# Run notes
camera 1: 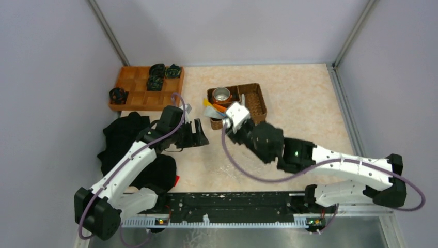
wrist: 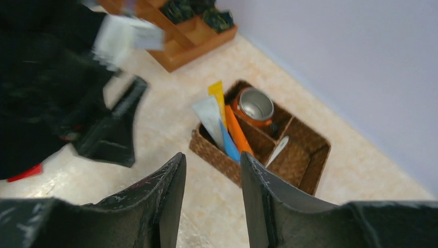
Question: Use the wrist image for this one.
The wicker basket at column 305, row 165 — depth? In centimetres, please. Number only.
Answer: 55

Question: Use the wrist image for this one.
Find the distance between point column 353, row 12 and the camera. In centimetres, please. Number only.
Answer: 52

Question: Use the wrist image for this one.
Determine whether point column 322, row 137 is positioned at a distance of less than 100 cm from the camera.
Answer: yes

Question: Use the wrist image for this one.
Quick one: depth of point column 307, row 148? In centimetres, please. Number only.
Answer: 56

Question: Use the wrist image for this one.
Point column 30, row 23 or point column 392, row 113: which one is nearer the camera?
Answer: point column 30, row 23

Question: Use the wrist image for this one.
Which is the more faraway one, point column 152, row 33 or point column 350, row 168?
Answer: point column 350, row 168

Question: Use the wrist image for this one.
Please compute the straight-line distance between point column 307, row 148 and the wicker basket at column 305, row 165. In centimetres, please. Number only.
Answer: 4

